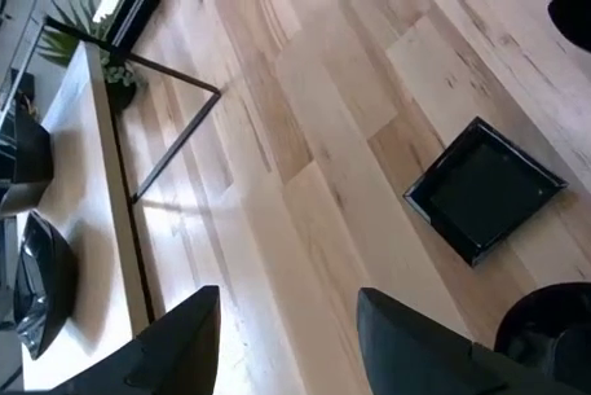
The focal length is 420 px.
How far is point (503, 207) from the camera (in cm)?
23.9
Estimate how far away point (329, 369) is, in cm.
32.3
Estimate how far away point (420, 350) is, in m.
0.075
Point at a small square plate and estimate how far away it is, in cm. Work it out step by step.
Location: (483, 188)
Edges: (445, 151), (518, 224)
Size in pixels = sqrt((518 - 445)^2 + (224 - 151)^2) = 103 px
True size ≈ 6.5 cm
Distance from the camera = focal length * true size / size in pixels = 420 * 6.5 / 103 = 26.5 cm
